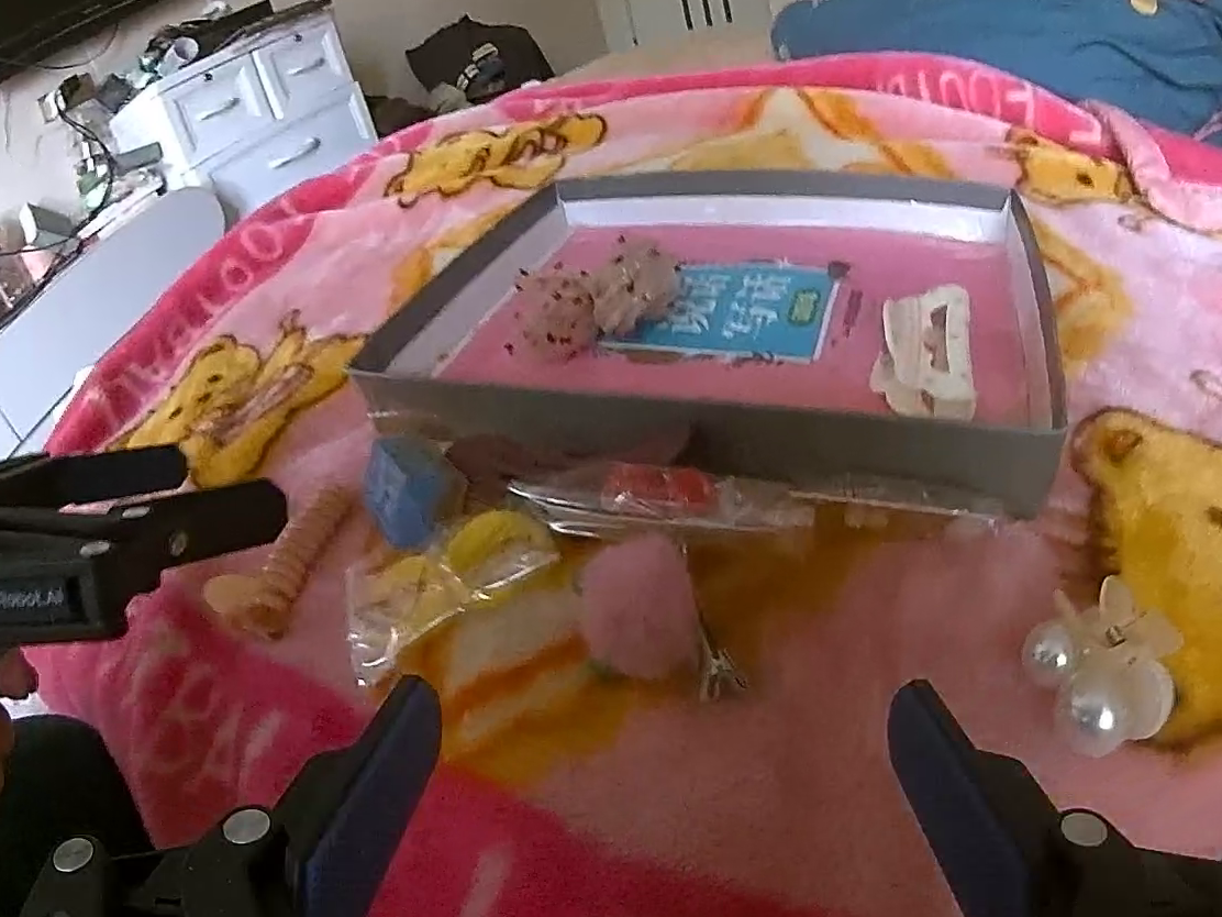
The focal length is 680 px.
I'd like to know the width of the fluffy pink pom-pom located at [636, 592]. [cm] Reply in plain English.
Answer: The real-world width of the fluffy pink pom-pom located at [636, 592] is close to 3.2 cm.
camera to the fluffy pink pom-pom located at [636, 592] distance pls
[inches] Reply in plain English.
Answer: The distance from the camera to the fluffy pink pom-pom located at [636, 592] is 7.2 in.
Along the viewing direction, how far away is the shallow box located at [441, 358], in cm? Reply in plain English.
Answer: The shallow box located at [441, 358] appears at a camera distance of 34.8 cm.
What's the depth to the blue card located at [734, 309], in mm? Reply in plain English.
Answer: From where the picture was taken, the blue card located at [734, 309] is about 325 mm away.
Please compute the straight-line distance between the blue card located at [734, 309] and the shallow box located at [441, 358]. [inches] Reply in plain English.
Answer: The Euclidean distance from the blue card located at [734, 309] to the shallow box located at [441, 358] measures 6.3 in.
